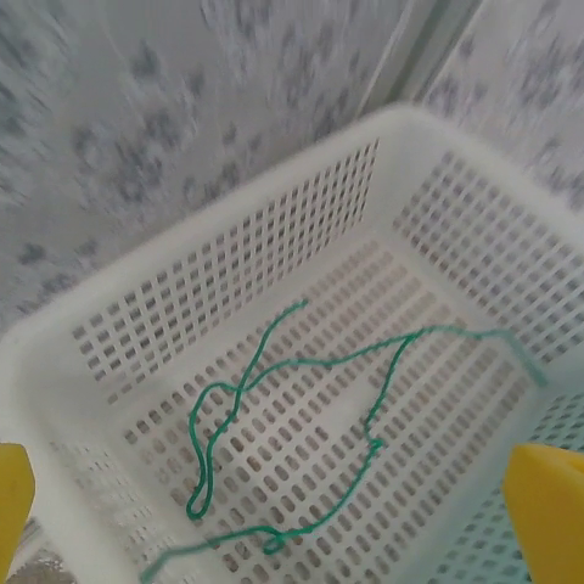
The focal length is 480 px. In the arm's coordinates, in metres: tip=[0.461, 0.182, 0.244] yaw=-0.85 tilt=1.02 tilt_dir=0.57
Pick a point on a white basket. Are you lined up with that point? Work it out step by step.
White basket: pixel (398, 225)
Spot straight below the gripper: (181, 546)
Offset right in the image: about 0.160 m
Offset up in the image: about 0.244 m
Image right, in the arm's axes = (cos(yaw), sin(yaw)) = (cos(-0.85), sin(-0.85)) = (0.660, -0.751)
Image up, in the arm's axes = (-sin(yaw), cos(yaw)) = (0.751, 0.660)
Move = offset right * image right + offset up * image up = 0.160 * (0.660, -0.751) + 0.244 * (0.751, 0.660) = (0.289, 0.041) m
Goal = tip + move = (0.461, 0.182) + (0.289, 0.041) = (0.750, 0.223) m
Length of the move = sqrt(0.289^2 + 0.041^2) = 0.292 m
Lined up (within 0.02 m)? 0.292 >= 0.02, so no
